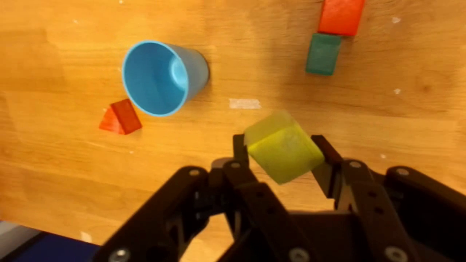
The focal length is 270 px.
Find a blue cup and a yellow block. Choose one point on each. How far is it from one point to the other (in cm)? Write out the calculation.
Blue cup: pixel (160, 78), depth ≈ 33.2 cm
Yellow block: pixel (287, 152), depth ≈ 14.5 cm
Gap in the image plane ≈ 14.3 cm
Depth gap = 33.2 - 14.5 = 18.7 cm
Distance = sqrt(gap in the image plane^2 + depth gap^2) = sqrt(14.3^2 + 18.7^2) = 23.5 cm
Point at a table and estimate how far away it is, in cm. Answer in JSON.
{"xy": [164, 163], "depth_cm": 42.0}
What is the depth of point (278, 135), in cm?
14.2
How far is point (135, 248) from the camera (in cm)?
7.7
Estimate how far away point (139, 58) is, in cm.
28.1
